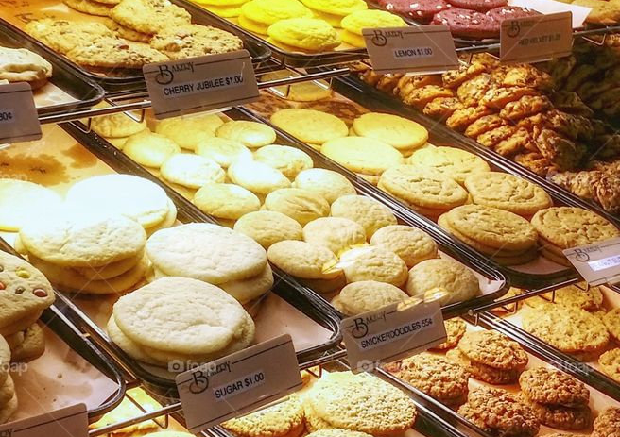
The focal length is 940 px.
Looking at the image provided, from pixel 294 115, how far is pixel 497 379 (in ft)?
3.05

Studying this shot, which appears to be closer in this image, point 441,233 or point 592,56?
point 441,233

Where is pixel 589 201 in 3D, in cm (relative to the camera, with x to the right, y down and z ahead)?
(74, -5, 246)

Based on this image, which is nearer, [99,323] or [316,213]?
[99,323]

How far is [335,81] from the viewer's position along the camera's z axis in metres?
2.96

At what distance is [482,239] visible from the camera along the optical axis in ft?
7.18

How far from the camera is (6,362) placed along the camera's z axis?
1.42 meters

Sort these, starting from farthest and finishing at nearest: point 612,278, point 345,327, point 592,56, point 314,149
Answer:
point 592,56 > point 314,149 > point 612,278 > point 345,327

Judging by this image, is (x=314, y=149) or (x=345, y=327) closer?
(x=345, y=327)

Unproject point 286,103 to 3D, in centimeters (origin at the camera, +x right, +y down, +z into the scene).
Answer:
(-7, -34, 278)

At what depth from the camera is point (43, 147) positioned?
2303mm

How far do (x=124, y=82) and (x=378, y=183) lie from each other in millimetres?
756

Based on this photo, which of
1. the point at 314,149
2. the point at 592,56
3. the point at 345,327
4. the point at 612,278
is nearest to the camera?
the point at 345,327

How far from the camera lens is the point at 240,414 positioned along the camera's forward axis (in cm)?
156

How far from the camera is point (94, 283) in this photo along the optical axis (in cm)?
179

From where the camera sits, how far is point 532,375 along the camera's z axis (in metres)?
2.32

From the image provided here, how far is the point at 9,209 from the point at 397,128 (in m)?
1.15

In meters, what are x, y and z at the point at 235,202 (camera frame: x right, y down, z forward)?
(-0.17, -0.04, 2.15)

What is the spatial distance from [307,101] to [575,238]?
95 cm

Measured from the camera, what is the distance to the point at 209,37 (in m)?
2.19

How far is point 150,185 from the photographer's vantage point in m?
2.10

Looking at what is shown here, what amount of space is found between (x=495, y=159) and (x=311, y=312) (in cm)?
96

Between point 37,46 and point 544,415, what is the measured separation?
1451mm
